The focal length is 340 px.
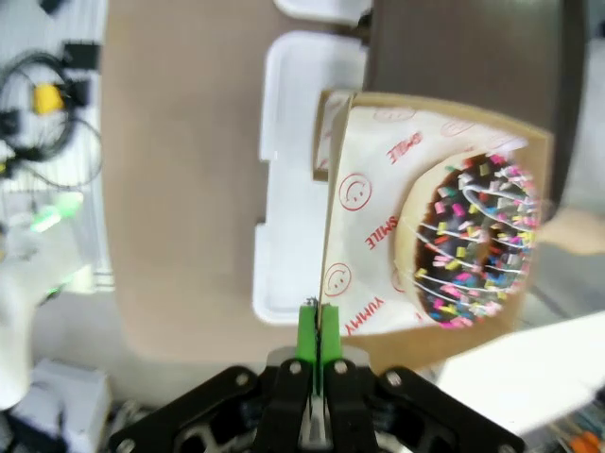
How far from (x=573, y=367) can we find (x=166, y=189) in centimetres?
148.9

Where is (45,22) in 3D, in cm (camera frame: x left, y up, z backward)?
(52.3, 43.4, -45.3)

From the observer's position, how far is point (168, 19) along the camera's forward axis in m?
0.400

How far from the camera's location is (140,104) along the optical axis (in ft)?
1.452

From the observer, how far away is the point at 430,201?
0.547 feet

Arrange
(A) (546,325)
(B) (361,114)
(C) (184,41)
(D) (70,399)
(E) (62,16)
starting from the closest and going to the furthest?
(B) (361,114) < (C) (184,41) < (E) (62,16) < (A) (546,325) < (D) (70,399)

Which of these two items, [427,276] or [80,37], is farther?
[80,37]

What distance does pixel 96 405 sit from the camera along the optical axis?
147.7cm

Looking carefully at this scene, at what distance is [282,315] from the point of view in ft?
1.932

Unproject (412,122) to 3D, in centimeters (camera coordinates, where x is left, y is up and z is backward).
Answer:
(-5.5, 5.7, -16.3)

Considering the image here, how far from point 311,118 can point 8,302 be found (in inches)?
22.10

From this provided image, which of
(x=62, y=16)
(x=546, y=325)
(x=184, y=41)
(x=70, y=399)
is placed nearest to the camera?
(x=184, y=41)

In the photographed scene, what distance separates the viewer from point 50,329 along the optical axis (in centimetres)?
152.0

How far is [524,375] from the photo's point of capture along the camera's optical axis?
0.890 meters

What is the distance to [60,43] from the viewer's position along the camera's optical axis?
18.89 inches

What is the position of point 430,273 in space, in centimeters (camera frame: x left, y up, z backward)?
(-6.5, -1.9, -16.7)

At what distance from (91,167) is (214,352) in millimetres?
448

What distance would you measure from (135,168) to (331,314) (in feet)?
1.471

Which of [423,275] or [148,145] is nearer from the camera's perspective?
[423,275]

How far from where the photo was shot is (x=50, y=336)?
5.039ft

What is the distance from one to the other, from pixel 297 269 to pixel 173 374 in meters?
1.550

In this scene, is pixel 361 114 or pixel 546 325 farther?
pixel 546 325

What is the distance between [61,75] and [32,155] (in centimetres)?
17.7
